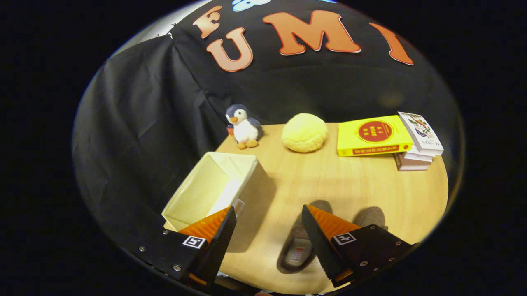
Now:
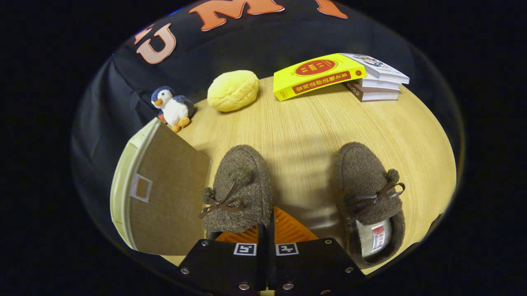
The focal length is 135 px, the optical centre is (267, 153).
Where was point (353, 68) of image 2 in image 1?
[403, 143]
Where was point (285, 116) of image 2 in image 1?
[341, 171]
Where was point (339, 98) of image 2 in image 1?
[383, 164]
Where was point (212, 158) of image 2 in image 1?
[278, 188]
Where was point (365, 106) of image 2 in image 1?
[399, 176]
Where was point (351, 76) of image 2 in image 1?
[399, 149]
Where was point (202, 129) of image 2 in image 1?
[269, 158]
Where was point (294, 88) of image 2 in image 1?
[353, 150]
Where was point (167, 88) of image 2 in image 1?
[243, 107]
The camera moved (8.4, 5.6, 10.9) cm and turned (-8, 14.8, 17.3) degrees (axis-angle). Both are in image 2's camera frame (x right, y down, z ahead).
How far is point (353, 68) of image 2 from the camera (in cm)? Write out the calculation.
Match in image 1: (403, 143)
Lens distortion: too large to triangulate
Depth ≈ 21.0 cm
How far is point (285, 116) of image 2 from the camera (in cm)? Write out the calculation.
Match in image 1: (341, 171)
Lens distortion: too large to triangulate
Depth ≈ 31.1 cm
